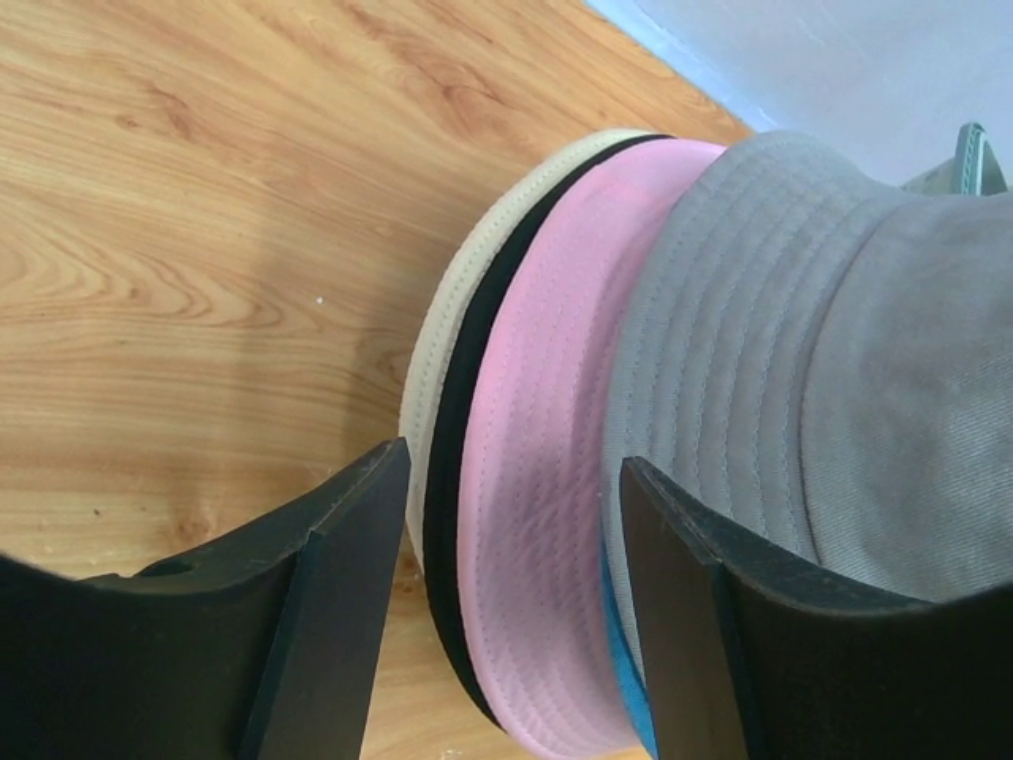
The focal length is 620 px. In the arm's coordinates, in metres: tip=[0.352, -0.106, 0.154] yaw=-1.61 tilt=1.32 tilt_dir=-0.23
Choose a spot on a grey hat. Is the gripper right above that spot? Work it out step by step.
Grey hat: at (814, 364)
Spot straight below the gripper: (306, 528)
Offset right in the picture ≈ 0.056 m
Offset up in the picture ≈ 0.025 m
Picture right, in the arm's axes = (cos(yaw), sin(yaw)) = (cos(-1.61), sin(-1.61)) = (-0.039, -0.999)
Picture up, in the arm's axes = (-sin(yaw), cos(yaw)) = (0.999, -0.039)
Move = offset right · picture right + offset up · picture up = 0.056 · (-0.039, -0.999) + 0.025 · (0.999, -0.039) = (0.023, -0.057) m
New position = tip + move = (0.352, -0.106) + (0.023, -0.057) = (0.375, -0.163) m
Distance to move = √(0.023² + (-0.057)²) = 0.061 m
Lined up (within 0.02 m)? 0.061 ≥ 0.02, so no
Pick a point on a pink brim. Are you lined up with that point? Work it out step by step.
Pink brim: at (529, 523)
Spot straight below the gripper: (306, 528)
Offset right in the picture ≈ 0.026 m
Offset up in the picture ≈ -0.008 m
Picture right, in the arm's axes = (cos(yaw), sin(yaw)) = (cos(-1.61), sin(-1.61)) = (-0.039, -0.999)
Picture up, in the arm's axes = (-sin(yaw), cos(yaw)) = (0.999, -0.039)
Move = offset right · picture right + offset up · picture up = 0.026 · (-0.039, -0.999) + (-0.008) · (0.999, -0.039) = (-0.009, -0.026) m
New position = tip + move = (0.352, -0.106) + (-0.009, -0.026) = (0.343, -0.132) m
Distance to move = √((-0.009)² + (-0.026)²) = 0.028 m
Lined up (within 0.02 m)? 0.028 ≥ 0.02, so no
